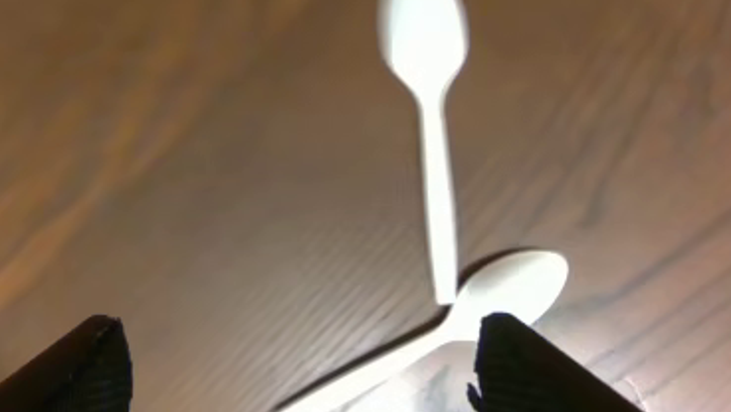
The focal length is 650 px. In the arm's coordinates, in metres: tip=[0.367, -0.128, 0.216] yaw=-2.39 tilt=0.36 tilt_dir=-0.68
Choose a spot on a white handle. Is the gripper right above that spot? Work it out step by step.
White handle: pixel (357, 381)
Going straight down, the gripper lands at: (317, 171)
Gap right in the picture: about 0.022 m
Gap up in the picture: about -0.110 m
Picture right, in the arm's axes = (cos(yaw), sin(yaw)) = (cos(-2.39), sin(-2.39)) = (-0.731, -0.683)
Picture up, in the arm's axes = (-sin(yaw), cos(yaw)) = (0.683, -0.731)
Move = gap right * picture right + gap up * picture up = 0.022 * (-0.731, -0.683) + (-0.110) * (0.683, -0.731) = (-0.091, 0.065) m
Goal = tip + move = (0.367, -0.128) + (-0.091, 0.065) = (0.276, -0.063) m
Distance to move = sqrt((-0.091)^2 + 0.065^2) = 0.112 m
Lined up (within 0.02 m)? 0.112 >= 0.02, so no
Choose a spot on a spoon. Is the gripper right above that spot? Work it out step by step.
Spoon: pixel (516, 284)
Going straight down, the gripper lands at: (317, 171)
Gap right in the picture: about 0.099 m
Gap up in the picture: about -0.055 m
Picture right, in the arm's axes = (cos(yaw), sin(yaw)) = (cos(-2.39), sin(-2.39)) = (-0.731, -0.683)
Picture up, in the arm's axes = (-sin(yaw), cos(yaw)) = (0.683, -0.731)
Move = gap right * picture right + gap up * picture up = 0.099 * (-0.731, -0.683) + (-0.055) * (0.683, -0.731) = (-0.110, -0.027) m
Goal = tip + move = (0.367, -0.128) + (-0.110, -0.027) = (0.257, -0.155) m
Distance to move = sqrt((-0.110)^2 + (-0.027)^2) = 0.113 m
Lined up (within 0.02 m)? 0.113 >= 0.02, so no
